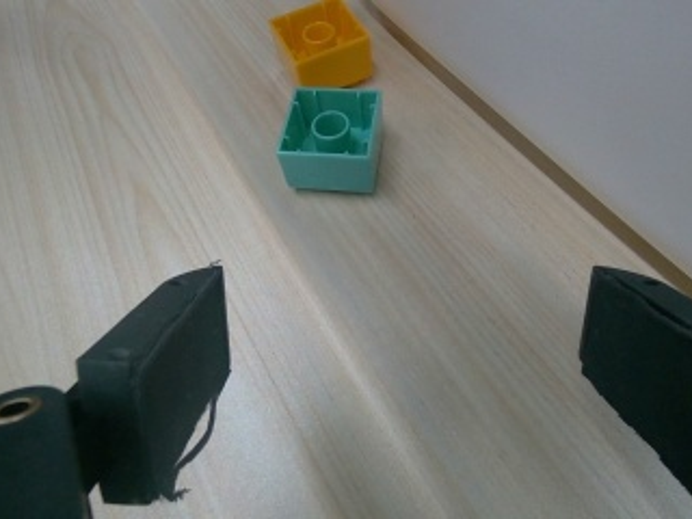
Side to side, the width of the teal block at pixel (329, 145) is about 3.3 cm.
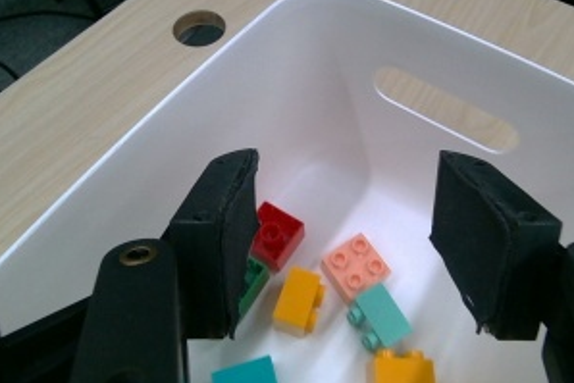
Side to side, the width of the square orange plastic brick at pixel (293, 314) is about 2.1 cm.
